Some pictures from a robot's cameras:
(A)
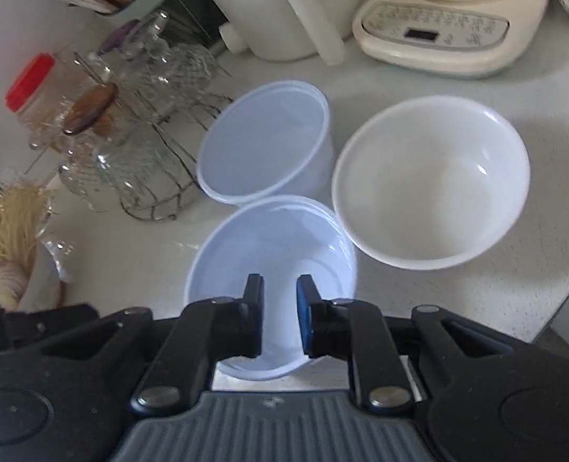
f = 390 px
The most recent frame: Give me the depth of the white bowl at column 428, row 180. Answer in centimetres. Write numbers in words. twenty-six centimetres
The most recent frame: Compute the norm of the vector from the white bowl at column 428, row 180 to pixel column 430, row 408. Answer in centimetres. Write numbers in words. twenty-three centimetres
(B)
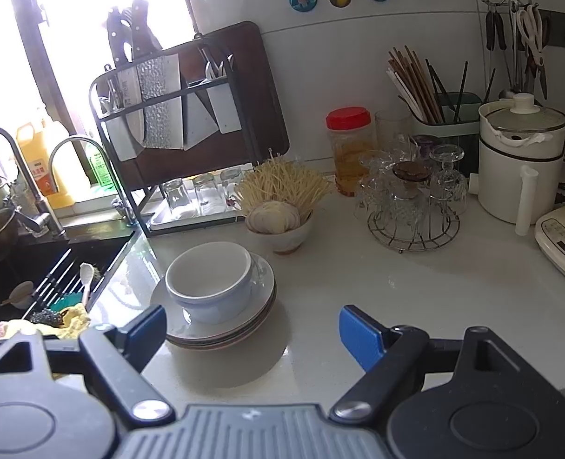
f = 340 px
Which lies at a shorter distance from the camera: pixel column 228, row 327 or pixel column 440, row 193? pixel column 228, row 327
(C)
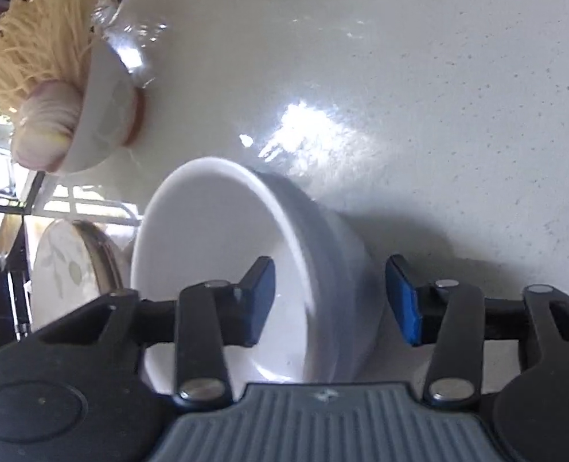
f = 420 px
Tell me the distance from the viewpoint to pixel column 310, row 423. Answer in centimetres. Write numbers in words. five centimetres
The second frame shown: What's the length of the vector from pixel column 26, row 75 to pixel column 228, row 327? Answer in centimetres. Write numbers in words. one hundred eight centimetres
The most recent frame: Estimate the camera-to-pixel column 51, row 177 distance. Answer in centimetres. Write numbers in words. forty-eight centimetres
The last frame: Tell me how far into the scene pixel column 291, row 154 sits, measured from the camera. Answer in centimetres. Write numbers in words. twenty-two centimetres
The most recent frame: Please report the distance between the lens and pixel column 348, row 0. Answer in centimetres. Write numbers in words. nineteen centimetres
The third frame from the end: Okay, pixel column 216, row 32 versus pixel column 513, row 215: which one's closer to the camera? pixel column 513, row 215
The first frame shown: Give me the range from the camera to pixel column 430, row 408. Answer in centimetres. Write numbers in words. five centimetres
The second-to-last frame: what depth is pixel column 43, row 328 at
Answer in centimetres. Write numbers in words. fifty-two centimetres
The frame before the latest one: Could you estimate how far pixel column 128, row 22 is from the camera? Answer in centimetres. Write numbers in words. forty-nine centimetres
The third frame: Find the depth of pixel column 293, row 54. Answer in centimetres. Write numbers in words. twenty-two centimetres
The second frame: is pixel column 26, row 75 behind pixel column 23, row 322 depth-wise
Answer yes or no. yes
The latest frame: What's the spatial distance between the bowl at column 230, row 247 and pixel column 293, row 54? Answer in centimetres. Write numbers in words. eleven centimetres
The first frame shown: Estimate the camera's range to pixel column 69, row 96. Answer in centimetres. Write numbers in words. thirty-three centimetres
